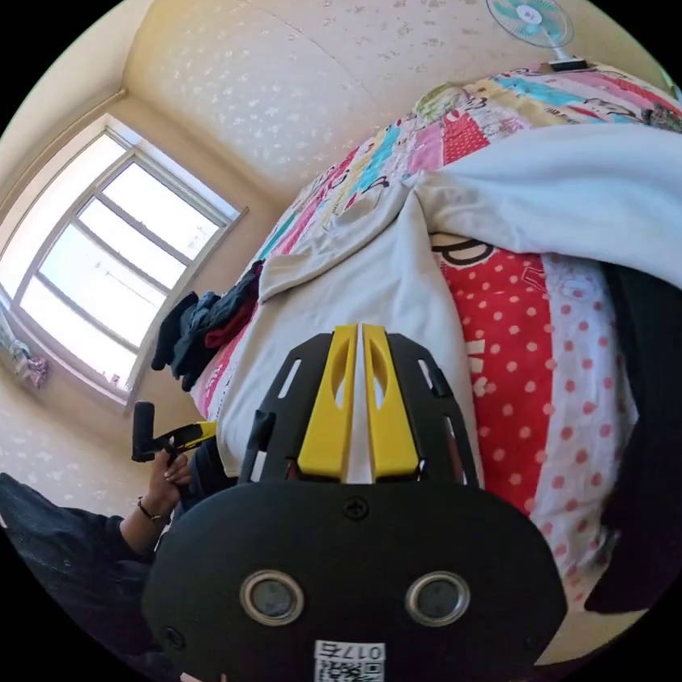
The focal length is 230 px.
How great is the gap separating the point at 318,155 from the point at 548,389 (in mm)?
1856

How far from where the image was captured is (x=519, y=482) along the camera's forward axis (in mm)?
96

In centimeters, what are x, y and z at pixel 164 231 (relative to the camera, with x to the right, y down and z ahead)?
(-153.7, -90.8, 146.3)

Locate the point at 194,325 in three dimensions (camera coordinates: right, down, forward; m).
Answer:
(-0.542, -0.053, 0.743)

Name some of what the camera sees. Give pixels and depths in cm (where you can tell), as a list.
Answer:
- sweatshirt (355, 292): 32.3 cm
- bedspread (501, 326): 15.2 cm
- window (97, 261)

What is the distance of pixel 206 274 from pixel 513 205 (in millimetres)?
1912

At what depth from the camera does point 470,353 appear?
16.2cm

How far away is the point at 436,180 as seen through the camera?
284mm

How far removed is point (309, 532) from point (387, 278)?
0.284m

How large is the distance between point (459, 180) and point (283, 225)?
1.096m

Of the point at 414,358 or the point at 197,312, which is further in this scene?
the point at 197,312

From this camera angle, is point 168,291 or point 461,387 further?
point 168,291

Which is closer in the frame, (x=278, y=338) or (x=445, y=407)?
(x=445, y=407)

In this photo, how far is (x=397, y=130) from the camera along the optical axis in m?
0.820

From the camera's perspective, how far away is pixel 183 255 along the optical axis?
1555 mm

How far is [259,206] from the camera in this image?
1.762 m

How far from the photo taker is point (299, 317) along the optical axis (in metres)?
0.400

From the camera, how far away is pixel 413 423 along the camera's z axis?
0.069m
